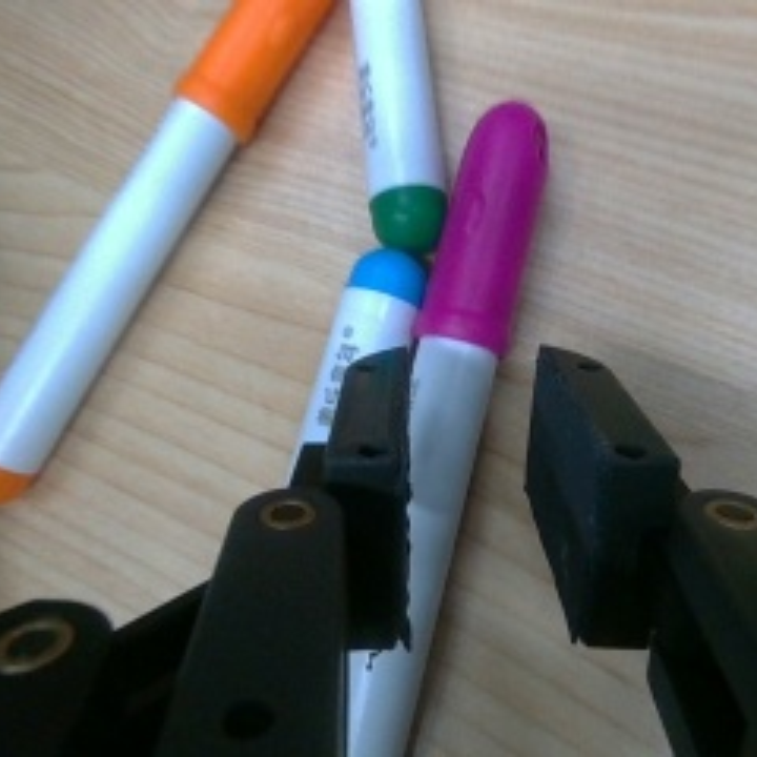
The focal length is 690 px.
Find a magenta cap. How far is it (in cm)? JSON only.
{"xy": [465, 313], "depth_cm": 11.8}
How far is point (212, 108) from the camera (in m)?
0.137
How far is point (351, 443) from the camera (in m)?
0.077
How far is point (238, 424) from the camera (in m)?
0.138
